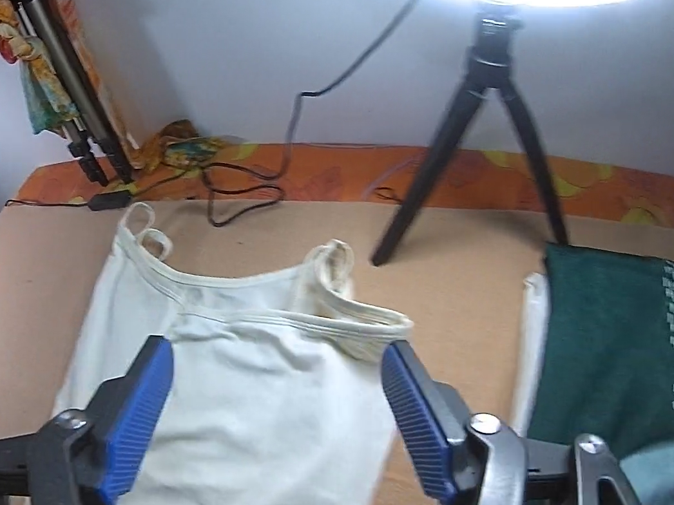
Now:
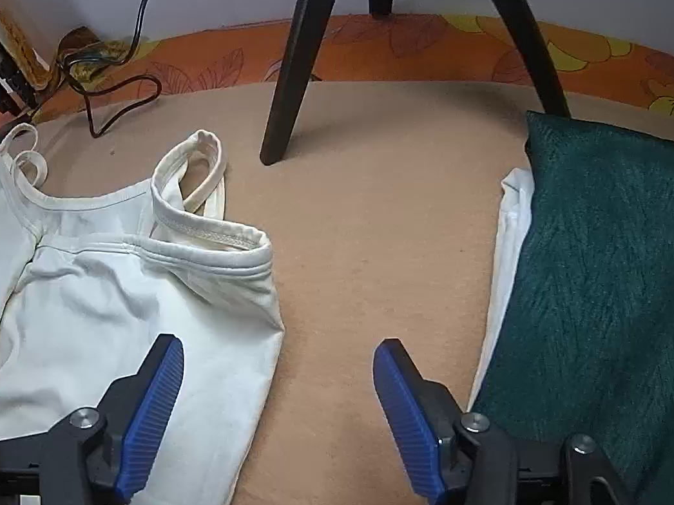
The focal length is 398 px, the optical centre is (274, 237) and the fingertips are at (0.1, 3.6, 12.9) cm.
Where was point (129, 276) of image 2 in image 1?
[291, 341]
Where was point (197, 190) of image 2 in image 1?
[335, 282]
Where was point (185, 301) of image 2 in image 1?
[341, 358]
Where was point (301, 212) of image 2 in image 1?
[405, 300]
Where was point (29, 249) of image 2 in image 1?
[173, 315]
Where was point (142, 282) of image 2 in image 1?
[303, 345]
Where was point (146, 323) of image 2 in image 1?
[310, 374]
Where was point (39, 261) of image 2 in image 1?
[189, 326]
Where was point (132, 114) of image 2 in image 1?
[253, 212]
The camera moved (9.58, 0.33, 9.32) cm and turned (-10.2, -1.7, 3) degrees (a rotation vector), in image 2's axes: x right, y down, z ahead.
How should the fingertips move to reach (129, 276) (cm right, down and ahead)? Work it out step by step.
In image 1: (291, 341)
Lens distortion: small
Without the rotation = (291, 341) rotated by (10.2, 1.7, -3) degrees = (306, 267)
Shift in x = 306 - 129 = 177 px
Pixels from centre = 306 - 274 = 32 px
Depth = (focal length × move right - pixels from centre × move ahead) / shift = (398 × 9.58 - 32 × 9.32) / 177 = (3812.84 - 298.24) / 177 = 3514.6 / 177 = 19.9 cm
Right of the camera ≈ -7.6 cm
Down from the camera ≈ 2.1 cm
Offset = (right, down, depth) - fingertips = (-7.6, 2.1, 19.9) - (0.1, 3.6, 12.9) = (-7.7, -1.5, 7.0) cm
Between the fingers? no
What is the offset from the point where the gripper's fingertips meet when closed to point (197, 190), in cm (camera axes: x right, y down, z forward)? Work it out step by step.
In image 1: (335, 282)
Lens distortion: small
Without the rotation = (335, 282) rotated by (10.2, 1.7, -3) degrees = (347, 207)
Shift in x = 347 - 197 = 150 px
Pixels from centre = 347 - 274 = 73 px
Depth = (focal length × move right - pixels from centre × move ahead) / shift = (398 × 9.58 - 73 × 9.32) / 150 = (3812.84 - 680.36) / 150 = 3132.48 / 150 = 20.9 cm
Right of the camera = (x - centre x) × depth / focal length = (197 - 274) × 20.9 / 398 = -4.0 cm
Down from the camera = (y - centre y) × depth / focal length = (190 - 237) × 20.9 / 398 = -2.5 cm
Offset = (right, down, depth) - fingertips = (-4.0, -2.5, 20.9) - (0.1, 3.6, 12.9) = (-4.1, -6.1, 8.0) cm
Between the fingers? no
